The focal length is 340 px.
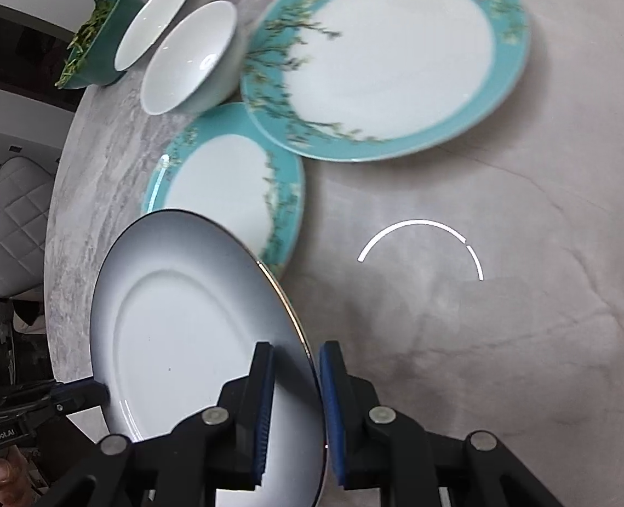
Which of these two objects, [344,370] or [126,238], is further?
[126,238]

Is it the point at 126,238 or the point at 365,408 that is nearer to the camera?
the point at 365,408

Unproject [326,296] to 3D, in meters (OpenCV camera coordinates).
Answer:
(0.009, 0.026, 0.202)

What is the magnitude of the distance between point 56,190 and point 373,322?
691mm

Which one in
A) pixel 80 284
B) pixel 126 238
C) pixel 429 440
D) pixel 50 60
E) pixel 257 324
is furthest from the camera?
pixel 50 60

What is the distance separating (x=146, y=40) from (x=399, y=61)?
1.148 feet

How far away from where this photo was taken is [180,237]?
0.148m

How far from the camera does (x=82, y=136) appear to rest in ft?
1.641

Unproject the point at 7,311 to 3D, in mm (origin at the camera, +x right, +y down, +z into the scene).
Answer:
(-2483, 454, 1876)

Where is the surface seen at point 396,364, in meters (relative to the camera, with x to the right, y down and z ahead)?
(0.047, 0.060, 0.174)

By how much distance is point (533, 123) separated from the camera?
14.9cm

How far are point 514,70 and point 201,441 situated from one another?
195mm

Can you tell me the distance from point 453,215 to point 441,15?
15.0 cm

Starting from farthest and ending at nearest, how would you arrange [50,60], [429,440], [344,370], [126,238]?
[50,60]
[126,238]
[344,370]
[429,440]

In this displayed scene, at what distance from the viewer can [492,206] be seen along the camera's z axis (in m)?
0.158

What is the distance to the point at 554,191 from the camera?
0.141 meters

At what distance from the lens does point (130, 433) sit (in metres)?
0.183

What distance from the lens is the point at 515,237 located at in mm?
151

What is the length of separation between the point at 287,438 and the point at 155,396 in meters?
0.096

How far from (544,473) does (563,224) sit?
13.3 cm

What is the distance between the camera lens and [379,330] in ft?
0.598

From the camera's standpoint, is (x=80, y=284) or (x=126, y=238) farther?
(x=80, y=284)

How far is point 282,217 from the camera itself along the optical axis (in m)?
0.215
